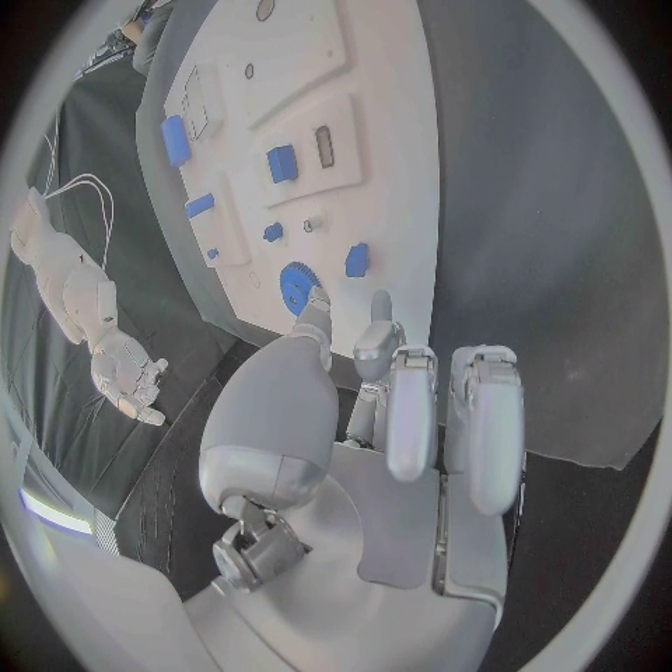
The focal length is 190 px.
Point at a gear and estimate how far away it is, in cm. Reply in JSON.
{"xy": [297, 290], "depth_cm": 20.3}
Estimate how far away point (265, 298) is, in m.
0.291
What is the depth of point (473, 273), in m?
0.119
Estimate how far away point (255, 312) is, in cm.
33.9
